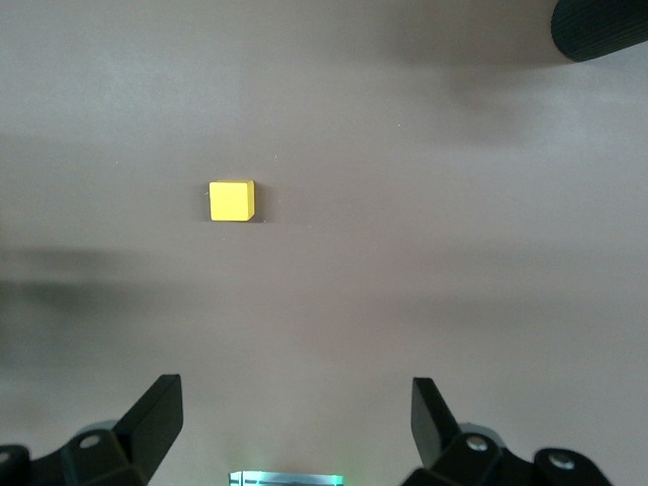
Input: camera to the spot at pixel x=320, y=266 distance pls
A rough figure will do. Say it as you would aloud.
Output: fifty-eight centimetres
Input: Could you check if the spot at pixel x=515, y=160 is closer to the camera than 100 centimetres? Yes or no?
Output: yes
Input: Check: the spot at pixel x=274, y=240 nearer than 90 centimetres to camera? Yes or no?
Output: yes
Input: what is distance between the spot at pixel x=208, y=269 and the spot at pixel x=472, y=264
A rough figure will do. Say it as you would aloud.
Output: thirty-nine centimetres
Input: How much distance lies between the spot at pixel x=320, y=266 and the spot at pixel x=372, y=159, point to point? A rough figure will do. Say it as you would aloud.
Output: seventeen centimetres
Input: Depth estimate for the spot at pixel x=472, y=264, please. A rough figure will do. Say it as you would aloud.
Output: fifty-eight centimetres
